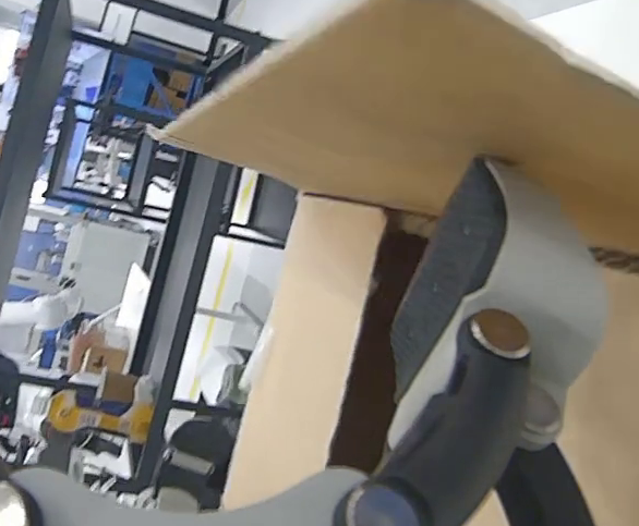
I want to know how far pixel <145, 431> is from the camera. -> Approx. 35.2 in.
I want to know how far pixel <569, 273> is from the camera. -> Approx. 3.5 in.
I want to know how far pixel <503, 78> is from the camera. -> Approx. 3.0 in.
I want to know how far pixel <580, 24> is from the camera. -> Approx. 15.3 in.
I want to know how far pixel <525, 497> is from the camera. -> Approx. 3.6 in.
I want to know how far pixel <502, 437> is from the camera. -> Approx. 3.0 in.
